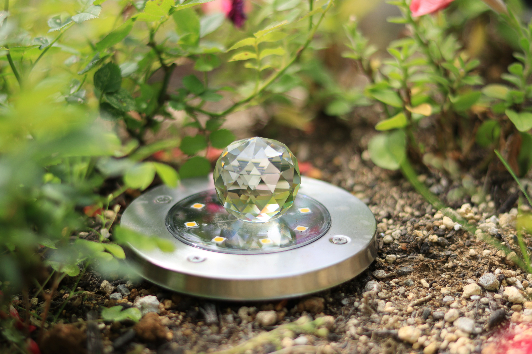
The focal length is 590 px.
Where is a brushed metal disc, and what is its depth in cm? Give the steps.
Location: (262, 266)
Endpoints: (127, 249), (374, 249)
Size in the image = 374 - 127 = 247 px
Real size ≈ 11.0 cm
Distance from the camera = focal length · real size / size in the image = 590 · 11.0 / 247 = 26.3 cm
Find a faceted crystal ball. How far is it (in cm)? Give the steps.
Location: (256, 179)
Endpoints: (215, 180), (300, 178)
Size in the image = √((300 - 215)² + (180 - 178)²) = 85 px
Real size ≈ 3.9 cm
Distance from the camera = focal length · real size / size in the image = 590 · 3.9 / 85 = 27.1 cm
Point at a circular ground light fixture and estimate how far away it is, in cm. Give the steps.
Location: (253, 229)
Endpoints: (121, 224), (374, 229)
Size in the image = √((374 - 121)² + (229 - 224)²) = 253 px
Real size ≈ 11.7 cm
Distance from the camera = focal length · real size / size in the image = 590 · 11.7 / 253 = 27.3 cm
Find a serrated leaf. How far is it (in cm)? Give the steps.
Location: (115, 35)
Endpoints: (97, 49), (132, 23)
Size in the image = √((132 - 97)² + (49 - 23)²) = 44 px
Real size ≈ 2.2 cm
Distance from the camera = focal length · real size / size in the image = 590 · 2.2 / 44 = 29.5 cm
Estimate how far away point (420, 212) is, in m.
0.339
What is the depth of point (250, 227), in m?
0.285
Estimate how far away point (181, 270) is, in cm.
25.3
